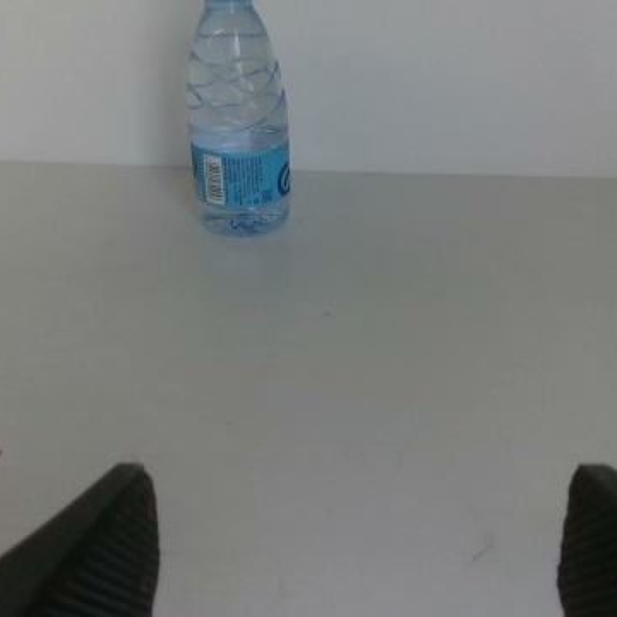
The end effector points straight at the bottle at (237, 100) after shifting 60mm left and 29mm up.
Only counting the approach direction, the bottle at (237, 100) is forward of the fingertip plane by 403mm.
